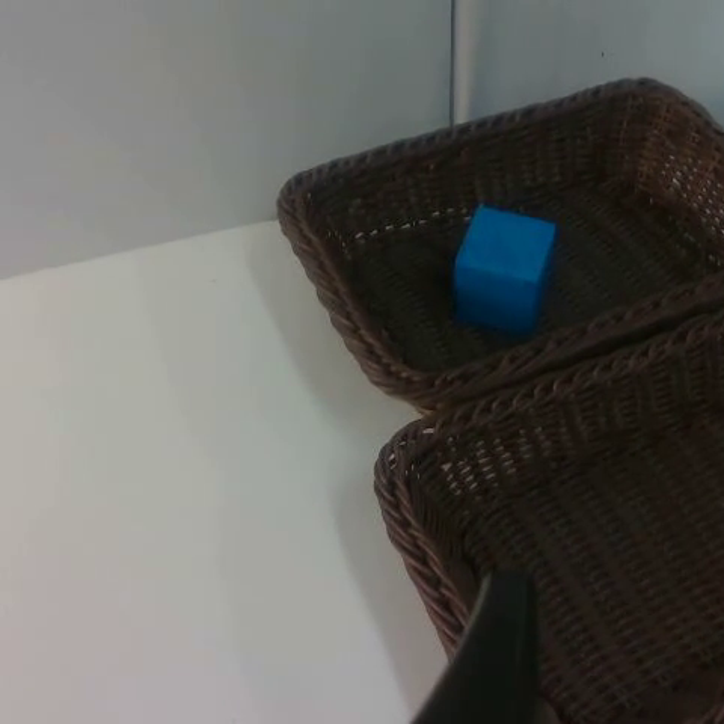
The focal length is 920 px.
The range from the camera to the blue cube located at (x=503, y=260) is 529 mm.
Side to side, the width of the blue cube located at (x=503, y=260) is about 53 mm.
